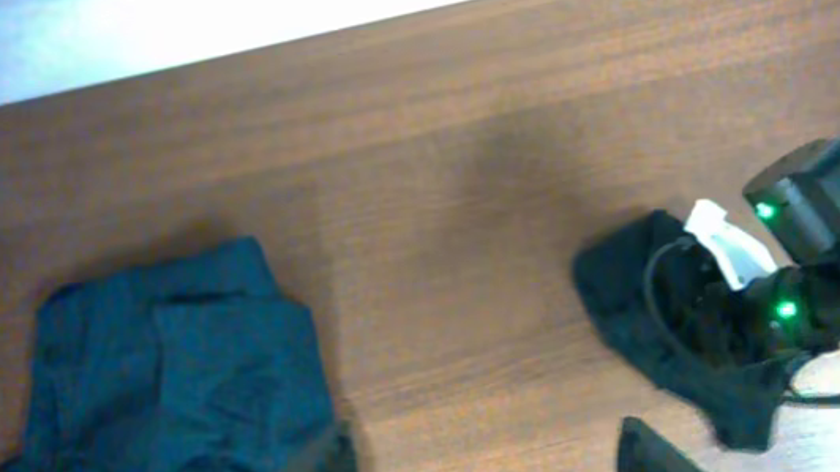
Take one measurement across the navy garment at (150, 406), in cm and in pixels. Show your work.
Actual span ≈ 27.5 cm
Edges: (24, 441), (318, 360)
Apparent span = √((318 - 24)² + (441 - 360)²) = 305 px
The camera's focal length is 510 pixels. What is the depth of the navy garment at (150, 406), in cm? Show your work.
Depth = focal length × actual span / apparent span = 510 × 27.5 / 305 = 46.0 cm
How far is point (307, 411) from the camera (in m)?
0.449
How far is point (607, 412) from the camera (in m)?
0.475
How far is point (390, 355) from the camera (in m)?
0.493
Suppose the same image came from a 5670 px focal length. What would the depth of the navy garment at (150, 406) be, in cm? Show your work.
Depth = focal length × actual span / apparent span = 5670 × 27.5 / 305 = 511.2 cm
